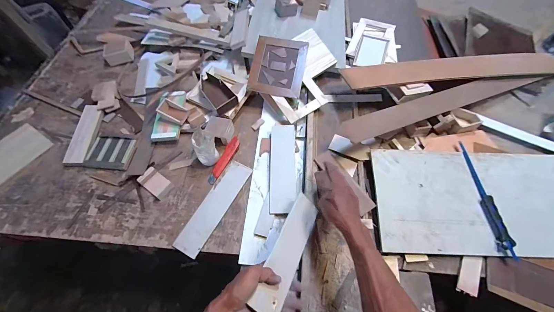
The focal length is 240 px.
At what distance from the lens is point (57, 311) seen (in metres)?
1.18

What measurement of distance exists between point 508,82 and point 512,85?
0.073 feet

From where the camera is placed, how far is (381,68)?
28.03 inches

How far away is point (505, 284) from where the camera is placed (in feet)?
1.71

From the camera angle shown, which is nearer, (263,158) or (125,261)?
(263,158)

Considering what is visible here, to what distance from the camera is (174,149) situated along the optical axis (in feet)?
2.31

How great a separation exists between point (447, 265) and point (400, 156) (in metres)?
0.27

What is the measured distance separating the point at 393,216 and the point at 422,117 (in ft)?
0.96

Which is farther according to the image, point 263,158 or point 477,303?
point 477,303

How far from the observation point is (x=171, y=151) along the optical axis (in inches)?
27.55

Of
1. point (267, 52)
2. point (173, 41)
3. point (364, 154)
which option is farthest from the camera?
point (173, 41)

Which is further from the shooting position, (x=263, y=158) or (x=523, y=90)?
(x=523, y=90)

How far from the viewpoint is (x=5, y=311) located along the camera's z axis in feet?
3.87

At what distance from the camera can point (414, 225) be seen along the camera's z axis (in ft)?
1.83

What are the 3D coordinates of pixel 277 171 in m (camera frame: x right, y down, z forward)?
(0.002, 0.042, 0.644)

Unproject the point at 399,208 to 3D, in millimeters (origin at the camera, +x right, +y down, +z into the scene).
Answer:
(291, 125, 573)

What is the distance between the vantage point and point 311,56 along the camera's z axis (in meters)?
0.74

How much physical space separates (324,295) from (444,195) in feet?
1.24

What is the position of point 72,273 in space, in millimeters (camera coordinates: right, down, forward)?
(-1065, 610, 1252)

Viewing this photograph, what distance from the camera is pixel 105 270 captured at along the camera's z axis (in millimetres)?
1252

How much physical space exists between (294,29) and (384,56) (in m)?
0.32

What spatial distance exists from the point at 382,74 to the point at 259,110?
381 millimetres

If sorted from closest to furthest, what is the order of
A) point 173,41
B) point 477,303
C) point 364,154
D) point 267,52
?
point 364,154 < point 267,52 < point 173,41 < point 477,303
